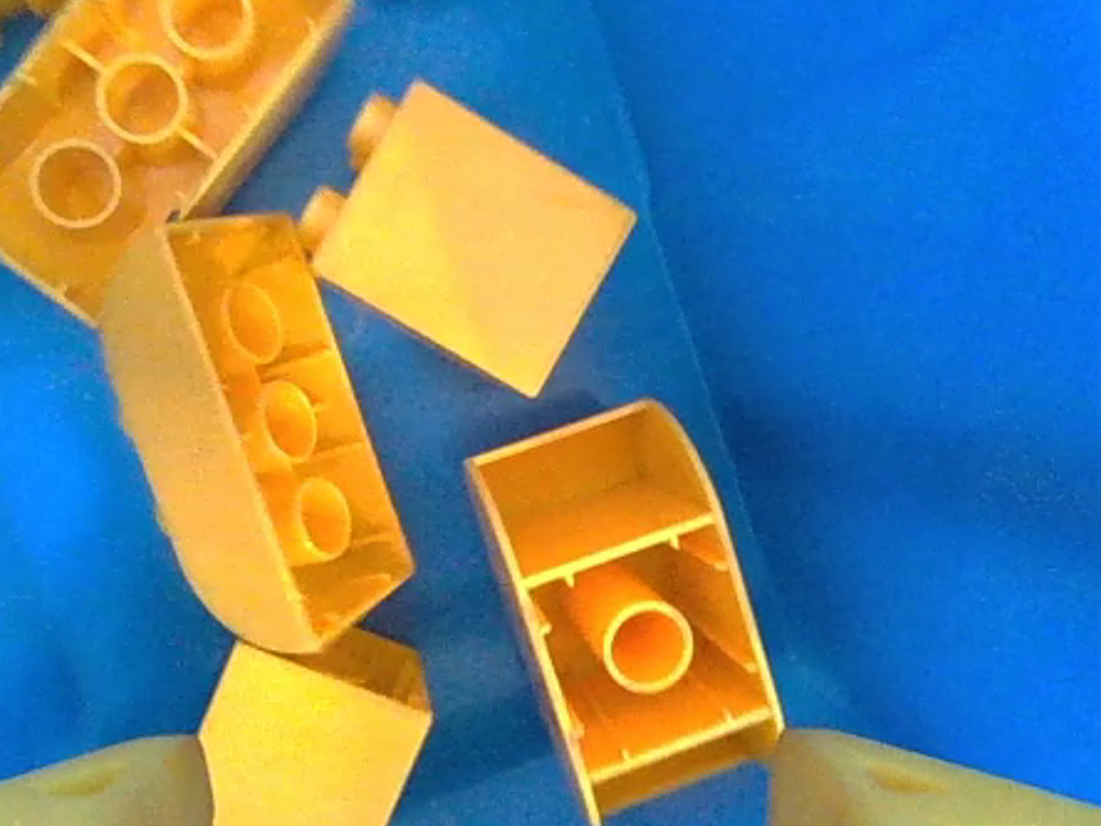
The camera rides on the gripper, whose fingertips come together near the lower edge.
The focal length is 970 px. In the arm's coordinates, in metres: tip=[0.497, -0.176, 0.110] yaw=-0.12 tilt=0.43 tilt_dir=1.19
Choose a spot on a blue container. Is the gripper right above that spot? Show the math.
Blue container: at (909, 82)
Going straight down, the gripper lands at: (433, 605)
Offset right in the image ≈ 0.044 m
Offset up in the image ≈ 0.070 m
Image right, in the arm's axes = (cos(yaw), sin(yaw)) = (cos(-0.12), sin(-0.12)) = (0.993, -0.120)
Image up, in the arm's axes = (-sin(yaw), cos(yaw)) = (0.120, 0.993)
Move = offset right × image right + offset up × image up = 0.044 × (0.993, -0.120) + 0.070 × (0.120, 0.993) = (0.052, 0.064) m
Goal = tip + move = (0.497, -0.176) + (0.052, 0.064) = (0.549, -0.112) m
Distance to move = √(0.052² + 0.064²) = 0.082 m
Lined up (within 0.02 m)? 0.082 ≥ 0.02, so no
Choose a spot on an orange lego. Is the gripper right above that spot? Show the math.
Orange lego: at (612, 547)
Going straight down, the gripper lands at: (433, 605)
Offset right in the image ≈ 0.022 m
Offset up in the image ≈ 0.017 m
Image right, in the arm's axes = (cos(yaw), sin(yaw)) = (cos(-0.12), sin(-0.12)) = (0.993, -0.120)
Image up, in the arm's axes = (-sin(yaw), cos(yaw)) = (0.120, 0.993)
Move = offset right × image right + offset up × image up = 0.022 × (0.993, -0.120) + 0.017 × (0.120, 0.993) = (0.024, 0.014) m
Goal = tip + move = (0.497, -0.176) + (0.024, 0.014) = (0.521, -0.162) m
Distance to move = √(0.024² + 0.014²) = 0.028 m
Lined up (within 0.02 m)? 0.028 ≥ 0.02, so no
